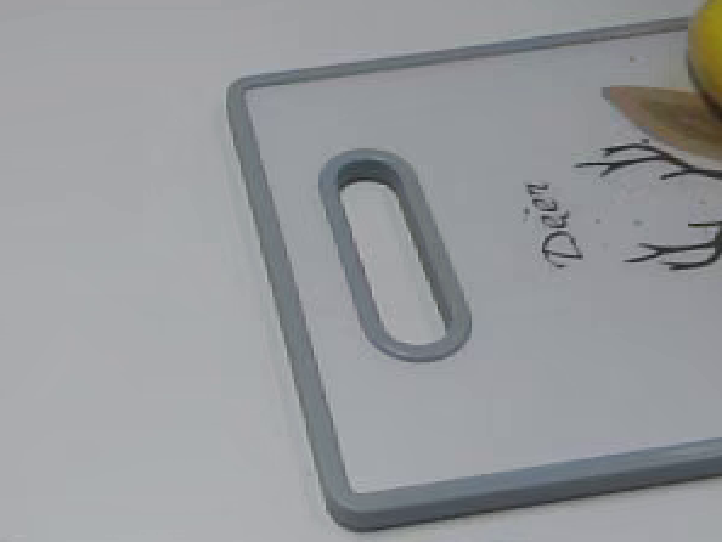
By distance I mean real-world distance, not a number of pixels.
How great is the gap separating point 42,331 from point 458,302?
149 millimetres

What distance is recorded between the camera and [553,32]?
1.809 feet

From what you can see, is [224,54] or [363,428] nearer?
[363,428]

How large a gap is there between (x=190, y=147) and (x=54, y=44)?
9.4 cm

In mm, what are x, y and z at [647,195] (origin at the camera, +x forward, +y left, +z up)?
(474, -108, 28)

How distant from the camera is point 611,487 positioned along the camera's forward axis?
388mm

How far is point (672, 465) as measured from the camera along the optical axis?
38.9 cm

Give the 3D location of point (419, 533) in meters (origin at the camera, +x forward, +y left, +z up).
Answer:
(0.375, -0.018, -0.082)

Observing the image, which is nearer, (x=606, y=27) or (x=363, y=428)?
(x=363, y=428)

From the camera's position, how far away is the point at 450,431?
393 mm

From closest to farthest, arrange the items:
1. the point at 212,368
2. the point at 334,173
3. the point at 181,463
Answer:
the point at 181,463
the point at 212,368
the point at 334,173

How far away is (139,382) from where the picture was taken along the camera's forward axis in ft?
1.331

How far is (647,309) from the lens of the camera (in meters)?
0.435

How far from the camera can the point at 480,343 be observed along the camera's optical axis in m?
0.420

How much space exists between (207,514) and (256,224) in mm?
128

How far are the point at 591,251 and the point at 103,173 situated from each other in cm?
19.1

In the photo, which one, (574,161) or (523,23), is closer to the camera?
(574,161)

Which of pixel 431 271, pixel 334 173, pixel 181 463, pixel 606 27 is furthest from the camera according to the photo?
pixel 606 27

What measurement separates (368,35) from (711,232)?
176 mm

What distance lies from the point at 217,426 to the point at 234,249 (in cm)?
8.2

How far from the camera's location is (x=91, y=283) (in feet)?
1.426

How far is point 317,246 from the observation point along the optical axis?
448 millimetres

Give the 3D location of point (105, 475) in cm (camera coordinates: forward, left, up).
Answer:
(37.9, 8.3, -6.6)
